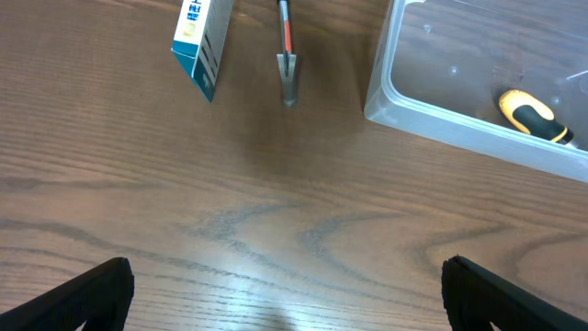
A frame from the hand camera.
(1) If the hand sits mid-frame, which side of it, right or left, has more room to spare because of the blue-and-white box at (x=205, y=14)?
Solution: Right
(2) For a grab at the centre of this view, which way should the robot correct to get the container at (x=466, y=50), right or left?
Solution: Right
